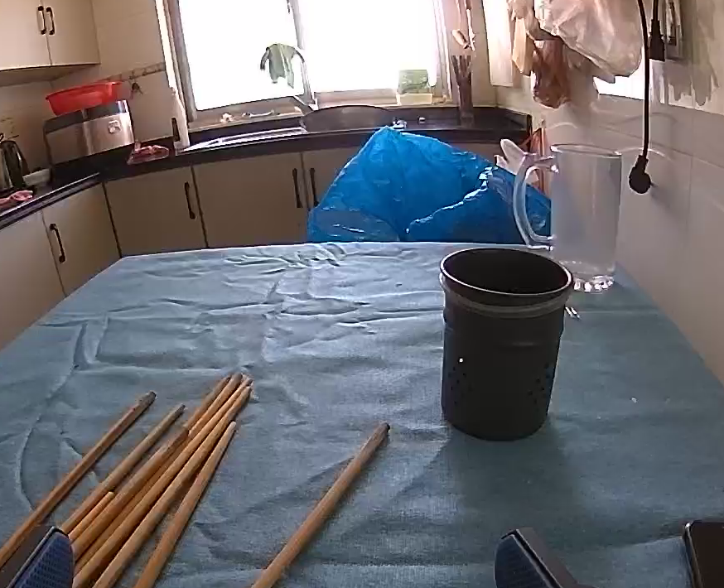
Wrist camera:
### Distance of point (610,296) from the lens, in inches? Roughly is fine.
20

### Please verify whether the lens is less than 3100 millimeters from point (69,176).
yes

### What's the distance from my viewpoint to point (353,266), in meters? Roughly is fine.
0.61

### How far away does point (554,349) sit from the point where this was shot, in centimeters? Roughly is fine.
29

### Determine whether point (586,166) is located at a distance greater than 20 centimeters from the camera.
yes

